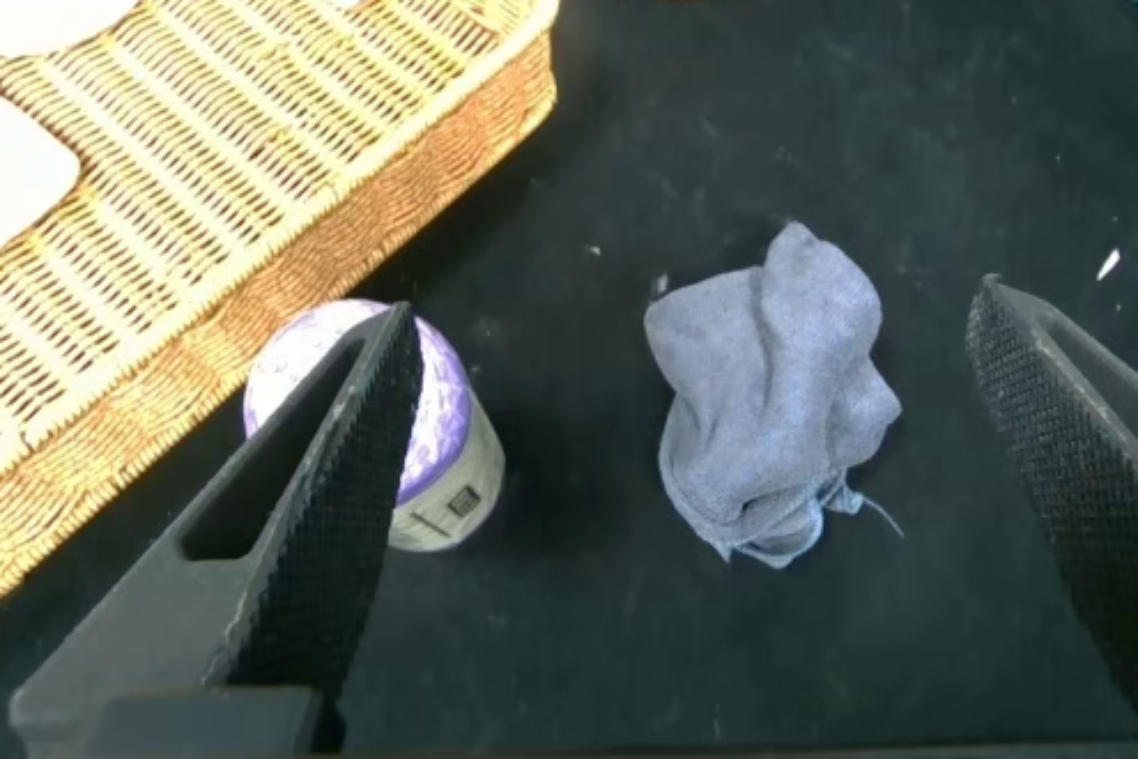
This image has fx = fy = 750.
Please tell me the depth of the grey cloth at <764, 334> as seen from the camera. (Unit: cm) 28.8 centimeters.
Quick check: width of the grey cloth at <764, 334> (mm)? Roughly 95 millimeters.
